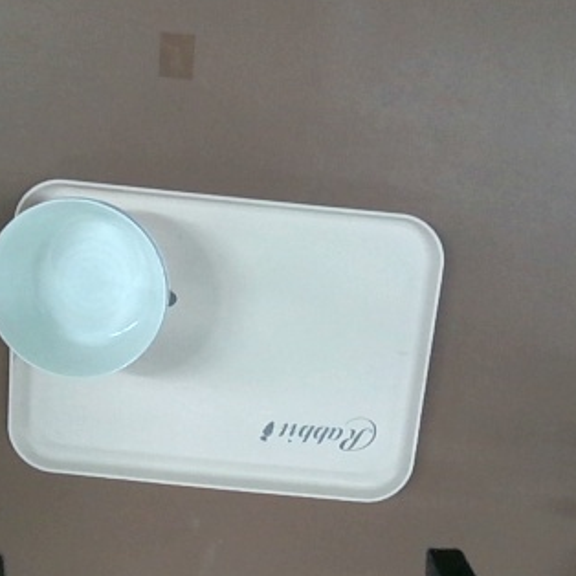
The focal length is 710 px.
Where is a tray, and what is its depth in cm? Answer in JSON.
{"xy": [281, 378], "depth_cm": 53.2}
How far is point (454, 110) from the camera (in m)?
0.49
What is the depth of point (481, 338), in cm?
52.7
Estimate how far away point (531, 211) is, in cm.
50.8
